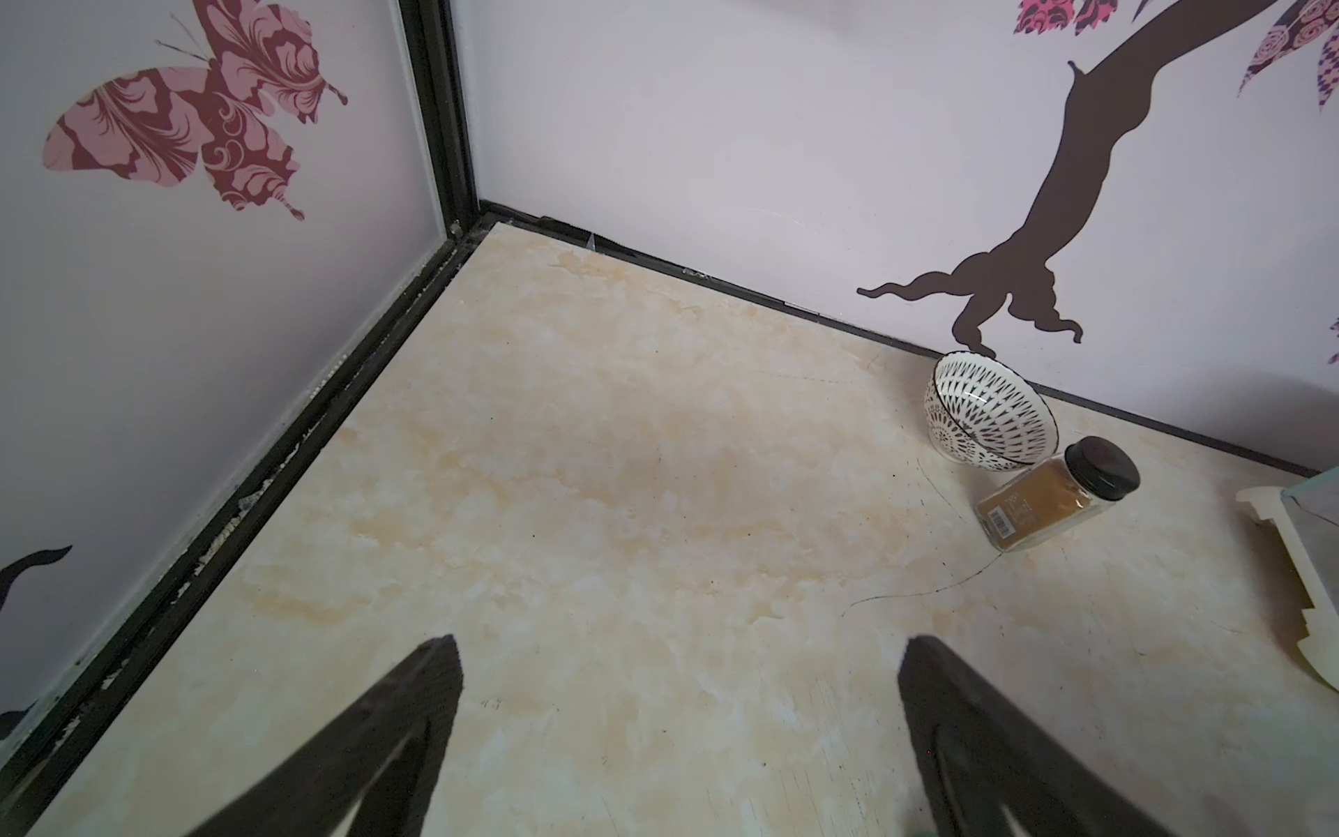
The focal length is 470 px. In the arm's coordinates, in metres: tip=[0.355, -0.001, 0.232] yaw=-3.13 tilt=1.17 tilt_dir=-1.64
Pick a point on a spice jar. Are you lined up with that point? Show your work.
Spice jar: pixel (1081, 480)
Going straight down, the gripper lands at: (601, 760)
Offset right in the image ~ 0.316 m
Offset up in the image ~ 0.147 m
Image right, in the arm's axes = (cos(yaw), sin(yaw)) = (cos(-3.13), sin(-3.13)) = (-1.000, -0.012)
Image up, in the arm's axes = (-sin(yaw), cos(yaw)) = (0.012, -1.000)
Move = offset right * image right + offset up * image up = 0.316 * (-1.000, -0.012) + 0.147 * (0.012, -1.000) = (-0.314, -0.151) m
Target = tip + move = (0.355, -0.001) + (-0.314, -0.151) = (0.041, -0.152) m
Length of the move = sqrt((-0.314)**2 + (-0.151)**2) = 0.348 m
Lined up (within 0.02 m)? 0.348 >= 0.02, so no
